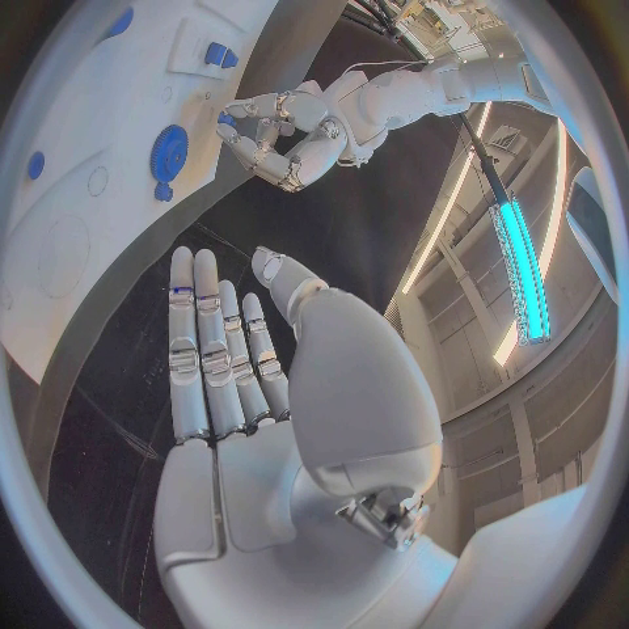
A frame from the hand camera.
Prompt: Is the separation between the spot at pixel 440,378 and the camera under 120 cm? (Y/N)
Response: N

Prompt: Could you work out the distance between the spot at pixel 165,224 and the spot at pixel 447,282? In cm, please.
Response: 319.6

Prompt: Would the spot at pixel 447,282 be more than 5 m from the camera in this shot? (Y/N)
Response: N

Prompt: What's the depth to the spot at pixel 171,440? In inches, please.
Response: 18.2

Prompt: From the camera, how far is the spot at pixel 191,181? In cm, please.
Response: 23.2

